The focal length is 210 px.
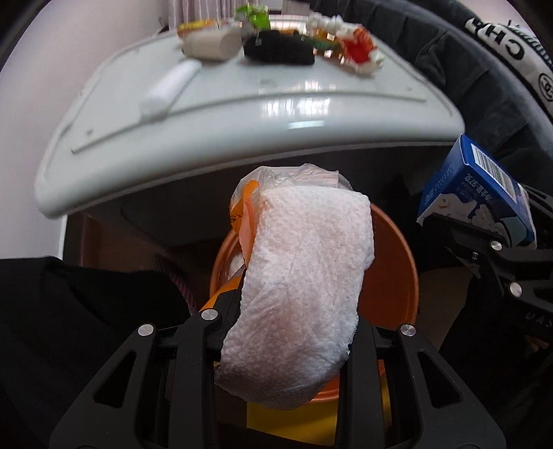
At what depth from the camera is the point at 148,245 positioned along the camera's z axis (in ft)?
1.600

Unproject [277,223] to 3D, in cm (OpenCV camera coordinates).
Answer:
(0.0, -0.1, 7.6)

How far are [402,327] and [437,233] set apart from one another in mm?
68

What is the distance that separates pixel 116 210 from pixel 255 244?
248 millimetres

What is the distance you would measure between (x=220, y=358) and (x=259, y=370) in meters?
0.015

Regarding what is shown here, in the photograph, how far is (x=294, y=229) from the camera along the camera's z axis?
0.245 ft

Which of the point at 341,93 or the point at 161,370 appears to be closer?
the point at 161,370

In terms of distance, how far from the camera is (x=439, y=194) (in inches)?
3.61

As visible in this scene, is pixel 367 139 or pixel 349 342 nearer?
pixel 349 342

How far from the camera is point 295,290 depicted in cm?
6.5

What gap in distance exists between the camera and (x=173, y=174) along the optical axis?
15.8cm

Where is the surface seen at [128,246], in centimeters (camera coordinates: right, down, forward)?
(-42.1, 5.9, 48.7)

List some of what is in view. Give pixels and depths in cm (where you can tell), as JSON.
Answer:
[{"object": "orange plastic wrapper", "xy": [244, 211]}, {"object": "orange bin", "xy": [401, 273], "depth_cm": 23.2}, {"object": "carton", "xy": [477, 193]}]

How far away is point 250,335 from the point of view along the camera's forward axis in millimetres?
62

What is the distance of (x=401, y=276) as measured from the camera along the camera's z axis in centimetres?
23.2

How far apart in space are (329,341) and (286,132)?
0.515 ft

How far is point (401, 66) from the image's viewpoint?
10.80 inches

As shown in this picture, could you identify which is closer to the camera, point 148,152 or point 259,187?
point 259,187
